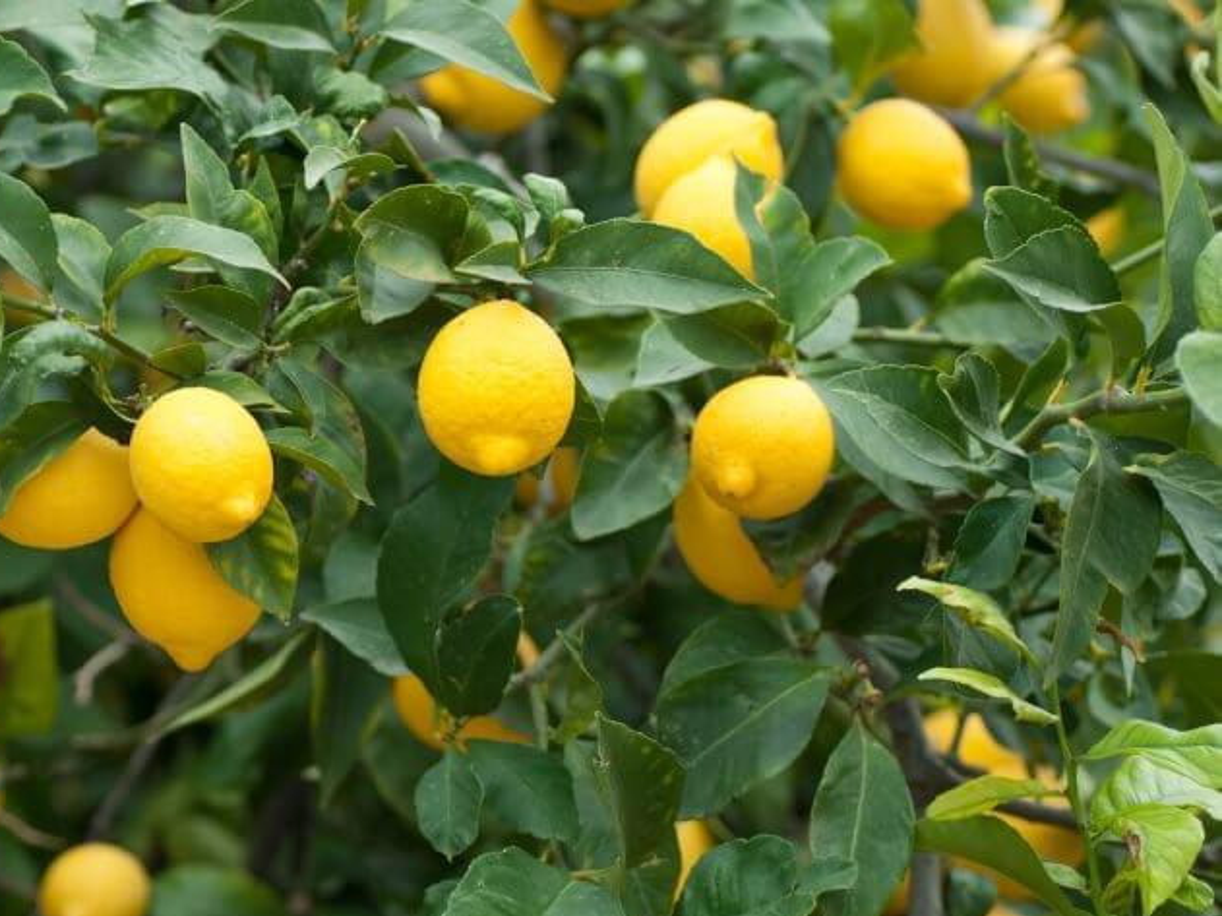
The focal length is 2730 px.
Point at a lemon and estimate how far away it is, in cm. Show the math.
Location: (496, 390)
Opposite edges: (487, 475), (506, 301)
Size in pixels = √((506 - 487)² + (475 - 301)²) = 175 px
True size ≈ 7.2 cm
Depth = focal length × true size / size in pixels = 2730 × 7.2 / 175 = 112.3 cm
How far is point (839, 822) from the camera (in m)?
1.192
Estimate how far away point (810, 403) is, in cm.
118.6
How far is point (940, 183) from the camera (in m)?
1.446
